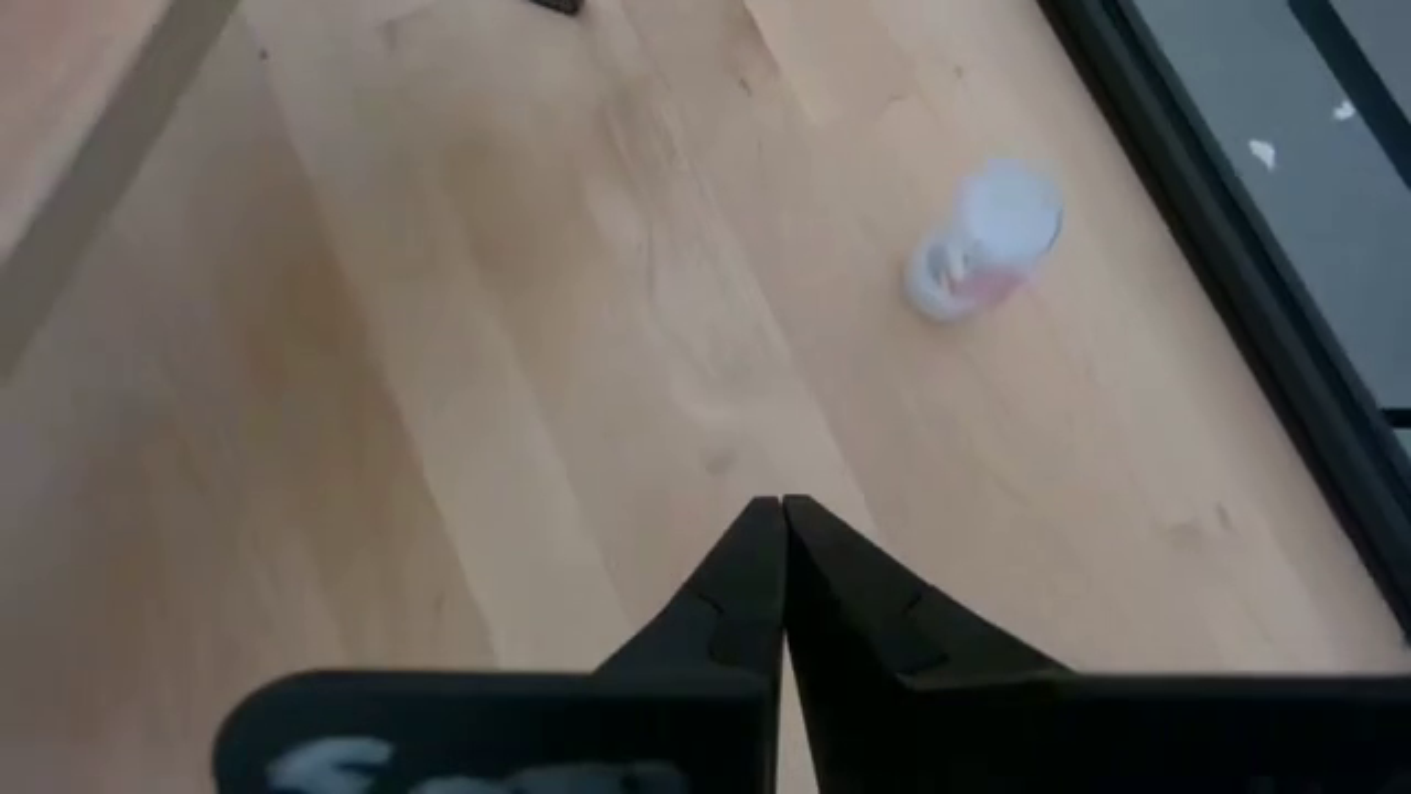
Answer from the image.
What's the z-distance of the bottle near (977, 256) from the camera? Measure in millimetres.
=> 217 millimetres.
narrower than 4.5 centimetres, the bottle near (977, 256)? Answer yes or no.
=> yes
